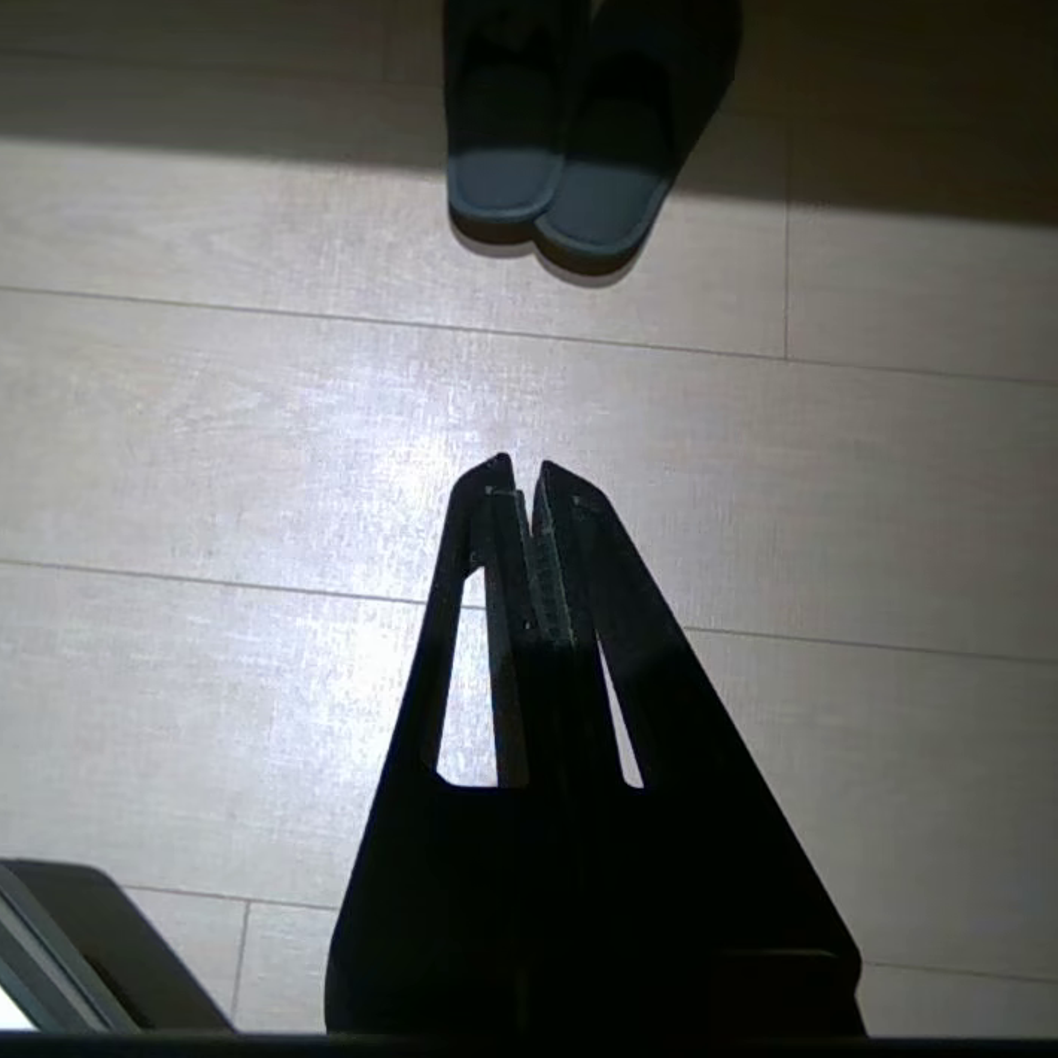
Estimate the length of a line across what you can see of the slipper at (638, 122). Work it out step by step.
Physical size ≈ 9.2 cm
Edges: (575, 105), (696, 139)
Size in pixels = √((696 - 575)² + (139 - 105)²) = 126 px
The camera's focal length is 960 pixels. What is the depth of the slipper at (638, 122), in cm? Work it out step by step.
Distance from the camera = focal length × physical size / size in pixels = 960 × 9.2 / 126 = 70.1 cm
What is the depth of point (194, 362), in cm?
67.2
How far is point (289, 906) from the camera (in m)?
0.592
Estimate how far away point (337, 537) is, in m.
0.646
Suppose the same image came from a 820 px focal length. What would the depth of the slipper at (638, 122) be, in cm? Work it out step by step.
Distance from the camera = focal length × physical size / size in pixels = 820 × 9.2 / 126 = 59.9 cm
